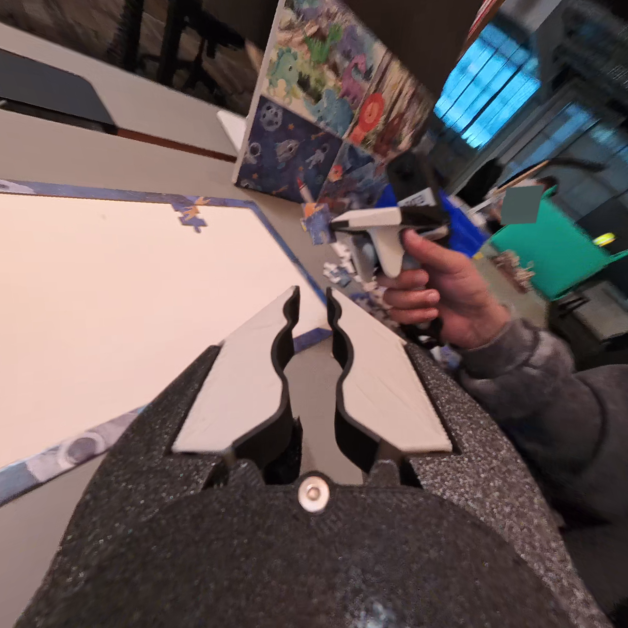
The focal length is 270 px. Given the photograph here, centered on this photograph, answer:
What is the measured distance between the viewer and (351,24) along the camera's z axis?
32.1cm

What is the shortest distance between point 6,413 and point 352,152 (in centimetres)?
48.8

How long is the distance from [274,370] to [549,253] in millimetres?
1567

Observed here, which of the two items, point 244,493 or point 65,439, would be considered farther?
point 65,439

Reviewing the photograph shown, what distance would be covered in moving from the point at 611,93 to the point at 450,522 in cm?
726.5

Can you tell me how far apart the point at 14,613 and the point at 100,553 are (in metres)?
0.123

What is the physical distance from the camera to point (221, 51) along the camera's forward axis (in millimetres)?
2983

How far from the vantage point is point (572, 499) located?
29.5 cm

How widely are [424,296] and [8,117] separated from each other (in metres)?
0.407

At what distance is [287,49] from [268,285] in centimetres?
26.0

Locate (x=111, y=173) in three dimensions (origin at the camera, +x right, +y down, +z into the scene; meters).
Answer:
(-0.196, -0.136, 0.269)

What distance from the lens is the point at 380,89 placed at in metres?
0.395

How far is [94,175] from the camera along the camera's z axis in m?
0.256

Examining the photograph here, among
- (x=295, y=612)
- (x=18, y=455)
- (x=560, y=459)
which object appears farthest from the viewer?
(x=560, y=459)

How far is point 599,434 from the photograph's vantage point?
278mm

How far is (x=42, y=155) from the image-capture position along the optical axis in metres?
0.238

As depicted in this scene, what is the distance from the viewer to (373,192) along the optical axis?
534 millimetres

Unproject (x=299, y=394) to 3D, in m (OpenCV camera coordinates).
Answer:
(-0.013, 0.069, 0.234)

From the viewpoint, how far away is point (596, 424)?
28.0 cm

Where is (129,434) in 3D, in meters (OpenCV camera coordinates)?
(-0.044, 0.029, 0.066)

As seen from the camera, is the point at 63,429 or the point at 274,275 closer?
the point at 63,429

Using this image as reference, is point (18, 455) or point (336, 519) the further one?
point (18, 455)

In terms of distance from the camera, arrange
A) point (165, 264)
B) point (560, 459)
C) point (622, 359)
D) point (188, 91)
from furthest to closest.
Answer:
point (188, 91) > point (622, 359) > point (560, 459) > point (165, 264)
